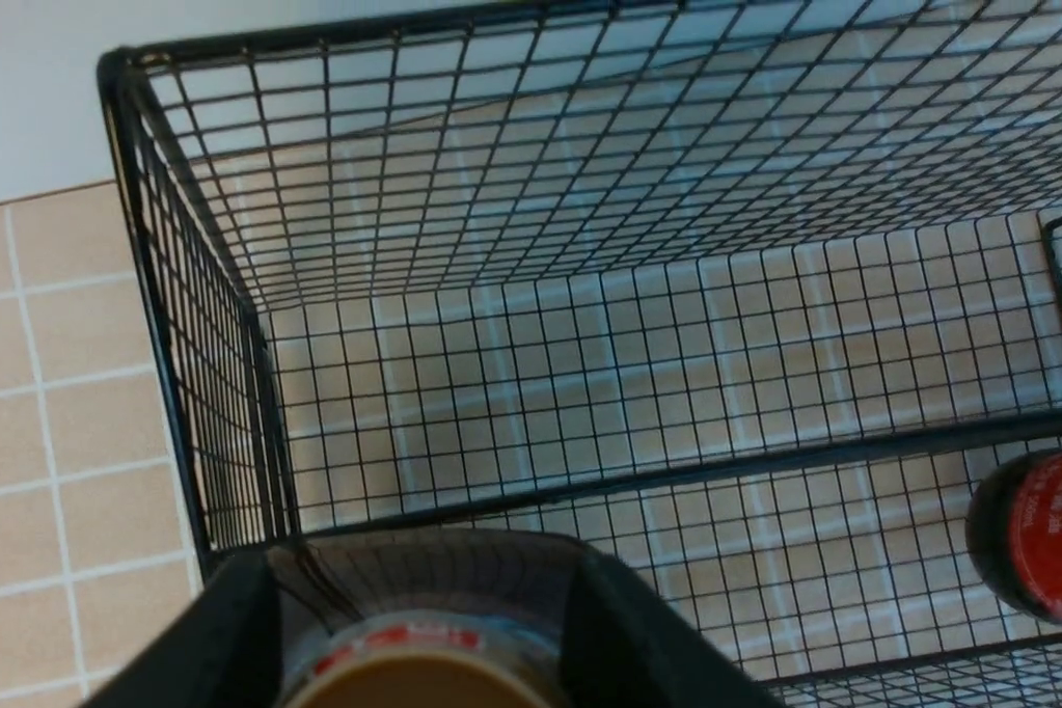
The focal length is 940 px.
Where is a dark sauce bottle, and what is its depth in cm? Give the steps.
Location: (1024, 535)
Edge pixels: (1014, 459), (1014, 607)
Size in the image = 607 - 459 = 148 px
Actual size ≈ 5.5 cm
Depth = focal length × actual size / size in the image = 940 × 5.5 / 148 = 34.9 cm
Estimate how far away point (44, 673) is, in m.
0.38
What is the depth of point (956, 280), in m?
0.42
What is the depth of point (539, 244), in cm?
39.3
